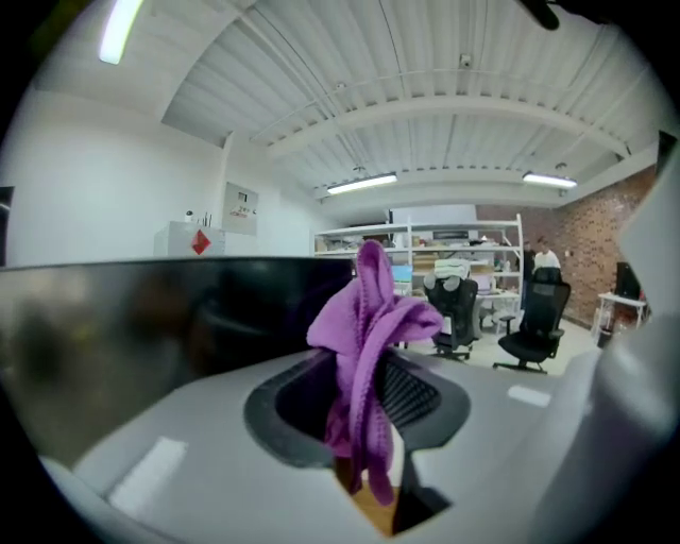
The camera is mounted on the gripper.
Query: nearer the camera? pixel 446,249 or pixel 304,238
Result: pixel 446,249
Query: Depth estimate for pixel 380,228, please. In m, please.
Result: 2.49
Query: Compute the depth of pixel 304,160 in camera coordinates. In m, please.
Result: 2.10
